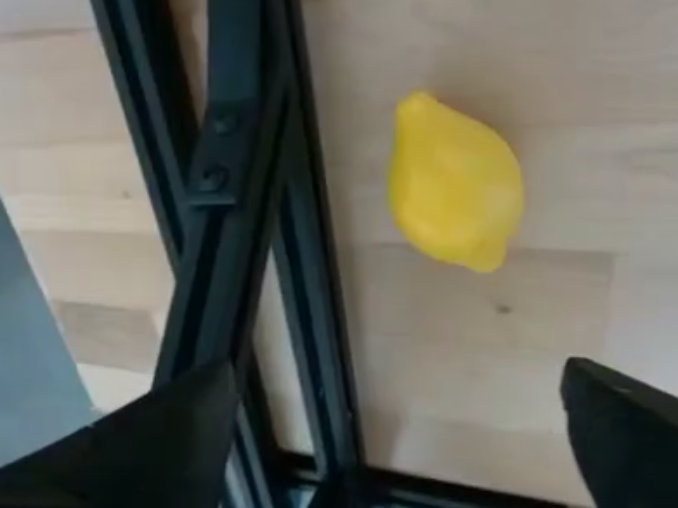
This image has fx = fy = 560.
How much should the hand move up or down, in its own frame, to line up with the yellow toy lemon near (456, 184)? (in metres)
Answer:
up 0.024 metres
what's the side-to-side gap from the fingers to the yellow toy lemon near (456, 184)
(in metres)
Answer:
right 0.029 metres
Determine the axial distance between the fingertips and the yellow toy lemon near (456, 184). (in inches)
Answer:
around 3.1 inches
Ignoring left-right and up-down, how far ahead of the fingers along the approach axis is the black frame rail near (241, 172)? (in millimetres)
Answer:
around 72 millimetres
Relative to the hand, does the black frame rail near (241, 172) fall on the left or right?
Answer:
left
